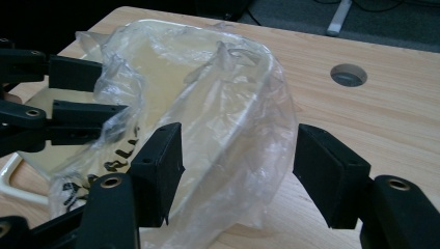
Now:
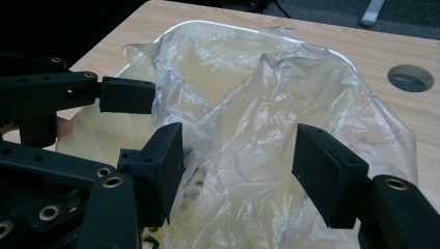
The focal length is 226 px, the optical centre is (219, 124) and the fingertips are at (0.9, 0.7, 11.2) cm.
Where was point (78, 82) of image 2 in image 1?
[22, 57]
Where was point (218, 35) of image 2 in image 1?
[169, 31]
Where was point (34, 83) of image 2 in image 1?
out of view
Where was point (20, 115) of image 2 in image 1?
out of view
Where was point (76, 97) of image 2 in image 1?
[22, 72]
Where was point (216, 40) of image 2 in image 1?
[167, 35]
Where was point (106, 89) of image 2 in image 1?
[52, 66]
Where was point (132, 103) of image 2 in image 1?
[79, 80]
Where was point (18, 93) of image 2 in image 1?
out of view
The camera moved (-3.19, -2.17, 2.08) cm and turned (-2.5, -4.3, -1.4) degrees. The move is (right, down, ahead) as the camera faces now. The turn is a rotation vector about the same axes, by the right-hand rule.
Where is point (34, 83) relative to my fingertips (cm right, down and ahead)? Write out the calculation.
Match in image 1: out of view, so can't triangulate
Depth by eye ≈ 11.2 cm
Right of the camera = (x - centre x) × depth / focal length = (34 - 219) × 11.2 / 226 = -9.2 cm
Down from the camera = (y - centre y) × depth / focal length = (83 - 124) × 11.2 / 226 = -2.0 cm
Offset = (right, down, depth) - fingertips = (-9.2, -2.0, 11.2) - (0.9, 0.7, 11.2) = (-10.1, -2.7, 0.0) cm
Would closing now pinch that exact spot? no
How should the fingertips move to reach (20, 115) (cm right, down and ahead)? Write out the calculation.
Match in image 1: out of view, so can't triangulate
Depth by eye ≈ 11.4 cm
Right of the camera ≈ -10.2 cm
Down from the camera ≈ -0.4 cm
Offset = (right, down, depth) - fingertips = (-10.2, -0.4, 11.4) - (0.9, 0.7, 11.2) = (-11.1, -1.1, 0.2) cm
Would closing now pinch that exact spot? no
